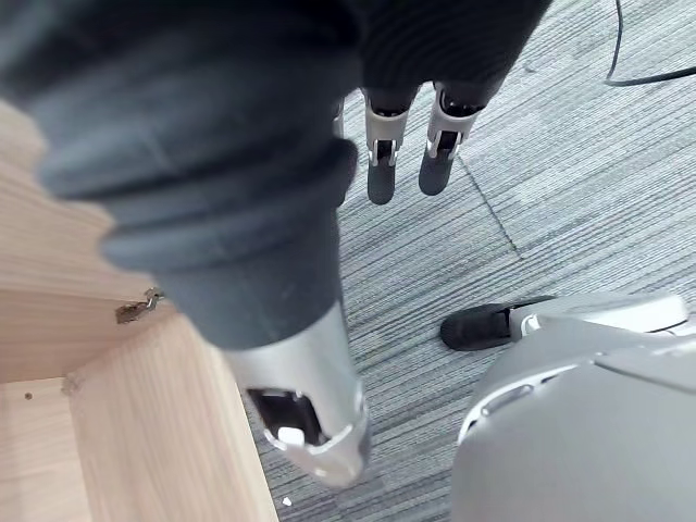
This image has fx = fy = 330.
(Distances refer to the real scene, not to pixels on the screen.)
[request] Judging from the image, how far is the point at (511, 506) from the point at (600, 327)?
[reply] 16.0 cm
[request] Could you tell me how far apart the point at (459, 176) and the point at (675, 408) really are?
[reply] 56.2 cm
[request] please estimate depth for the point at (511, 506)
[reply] 11.7 cm
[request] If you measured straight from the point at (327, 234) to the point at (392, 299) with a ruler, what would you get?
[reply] 55.5 cm
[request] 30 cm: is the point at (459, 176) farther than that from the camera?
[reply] yes
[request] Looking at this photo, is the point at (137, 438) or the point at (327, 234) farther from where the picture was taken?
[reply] the point at (137, 438)
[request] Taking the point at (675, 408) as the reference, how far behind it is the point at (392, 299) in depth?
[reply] 50.6 cm
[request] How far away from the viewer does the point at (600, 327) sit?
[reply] 22.0 cm
